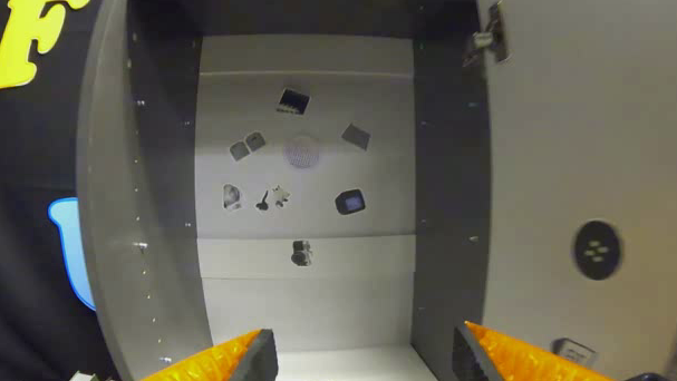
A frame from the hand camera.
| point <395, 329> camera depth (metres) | 0.56 |
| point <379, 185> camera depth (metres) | 0.54 |
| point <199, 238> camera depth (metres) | 0.52 |
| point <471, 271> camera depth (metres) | 0.36 |
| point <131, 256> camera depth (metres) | 0.31 |
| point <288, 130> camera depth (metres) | 0.52 |
